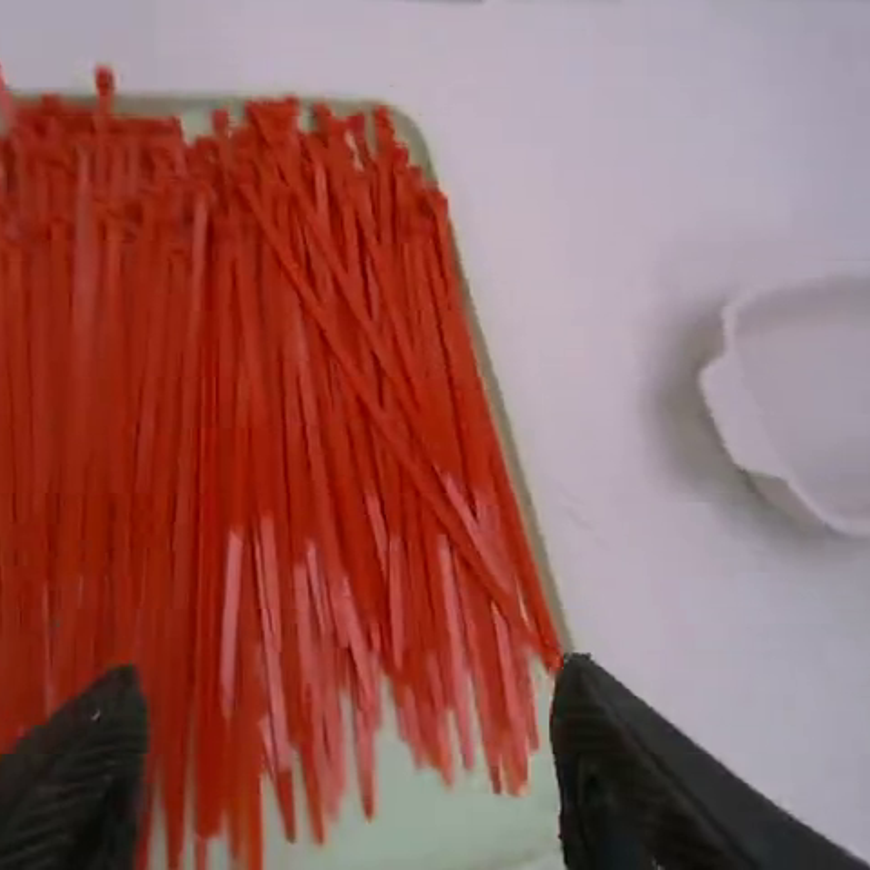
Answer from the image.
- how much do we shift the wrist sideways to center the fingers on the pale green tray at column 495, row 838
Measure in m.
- right: 0.058 m
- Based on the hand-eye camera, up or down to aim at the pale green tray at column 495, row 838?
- down
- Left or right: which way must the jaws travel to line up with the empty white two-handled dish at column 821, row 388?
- right
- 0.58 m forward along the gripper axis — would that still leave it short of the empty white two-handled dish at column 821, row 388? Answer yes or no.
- no
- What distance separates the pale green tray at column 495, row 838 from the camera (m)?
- about 0.279 m
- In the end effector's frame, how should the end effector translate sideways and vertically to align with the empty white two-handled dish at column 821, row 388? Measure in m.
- right: 0.272 m; down: 0.077 m
